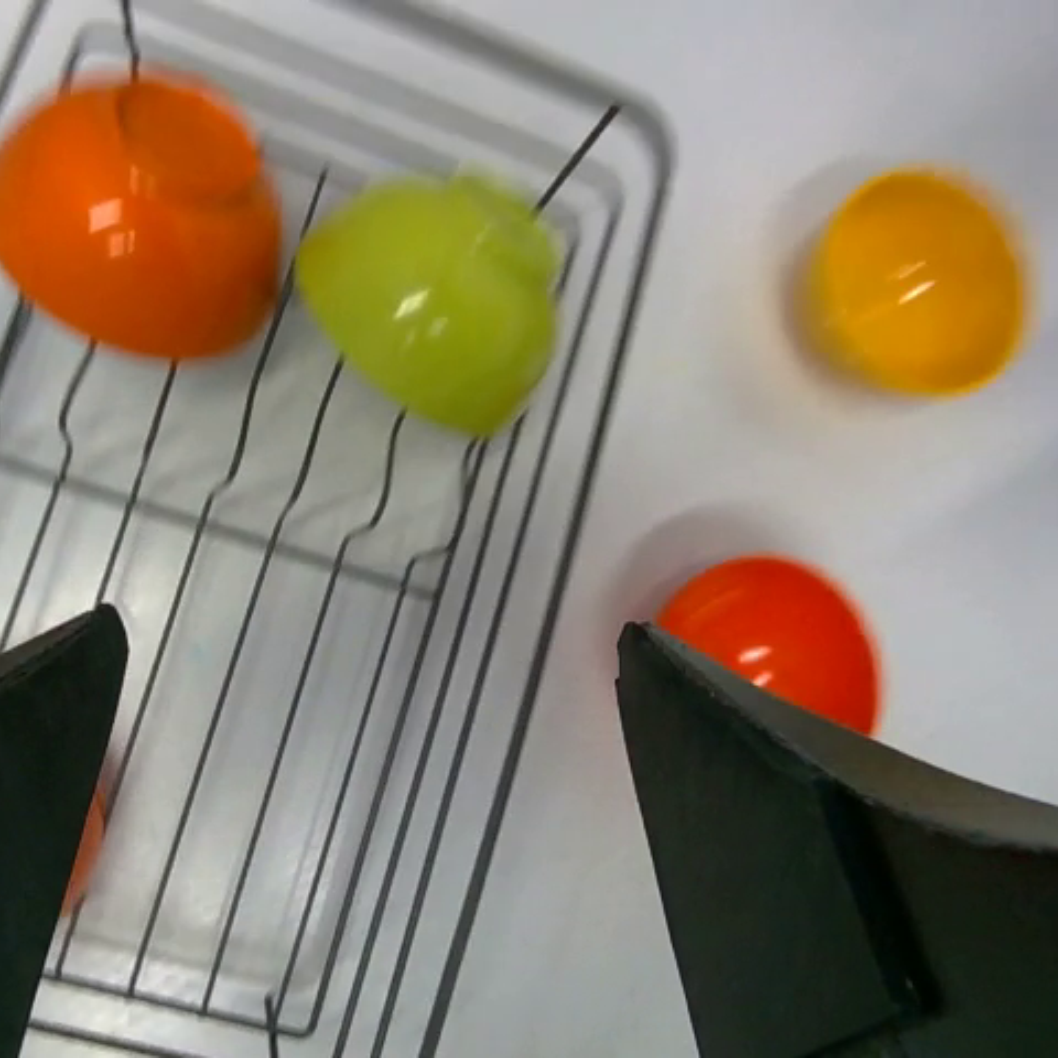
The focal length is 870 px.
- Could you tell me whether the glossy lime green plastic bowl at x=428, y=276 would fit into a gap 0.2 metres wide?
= Yes
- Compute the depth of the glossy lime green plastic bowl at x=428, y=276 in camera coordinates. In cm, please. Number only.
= 29.5
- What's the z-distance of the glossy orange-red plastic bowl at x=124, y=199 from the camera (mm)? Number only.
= 283
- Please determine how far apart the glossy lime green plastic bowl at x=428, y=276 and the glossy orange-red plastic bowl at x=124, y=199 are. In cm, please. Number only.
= 10.4
